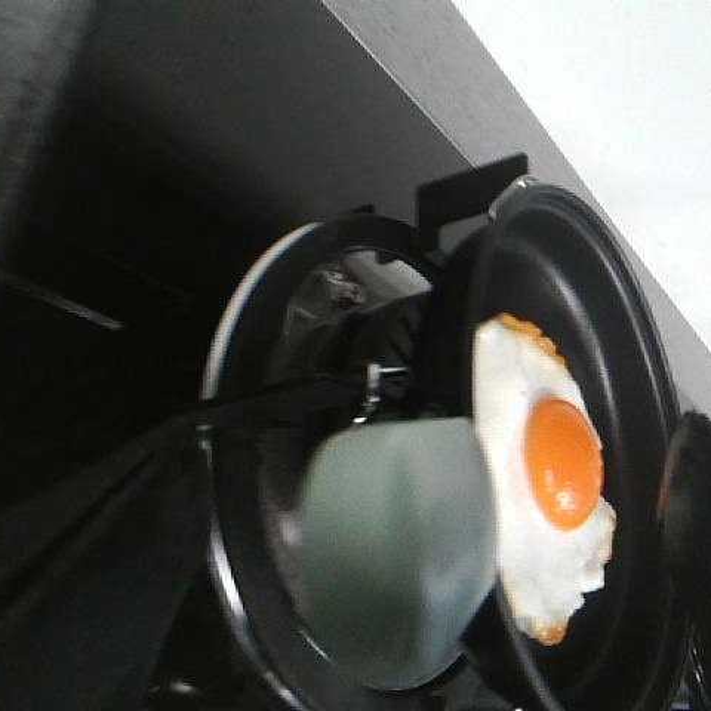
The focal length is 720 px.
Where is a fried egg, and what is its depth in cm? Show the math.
Position in the image: (536, 436)
Edges: (520, 320), (569, 618)
Size in pixels = sqrt((569 - 520)^2 + (618 - 320)^2) = 302 px
Actual size ≈ 9.3 cm
Depth = focal length * actual size / size in pixels = 720 * 9.3 / 302 = 22.2 cm
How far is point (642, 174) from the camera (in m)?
0.54
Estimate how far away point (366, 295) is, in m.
0.27
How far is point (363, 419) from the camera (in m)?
0.18
